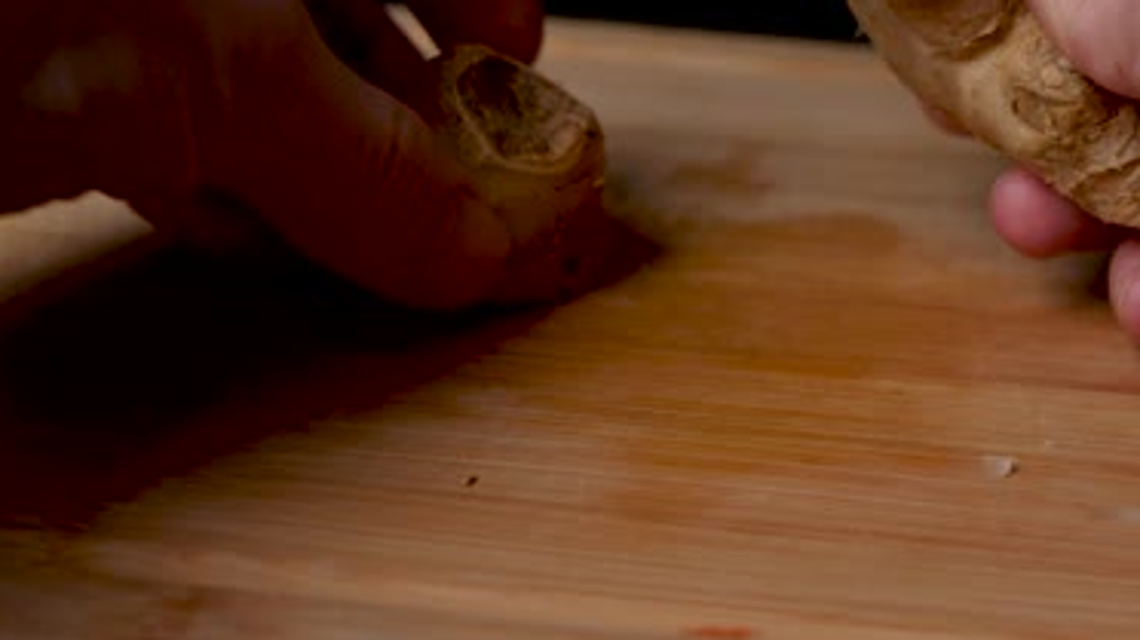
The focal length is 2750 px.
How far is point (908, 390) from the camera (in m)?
0.464
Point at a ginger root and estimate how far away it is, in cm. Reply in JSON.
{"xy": [528, 169], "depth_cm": 48.6}
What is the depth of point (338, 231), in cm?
46.1
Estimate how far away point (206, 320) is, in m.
0.486
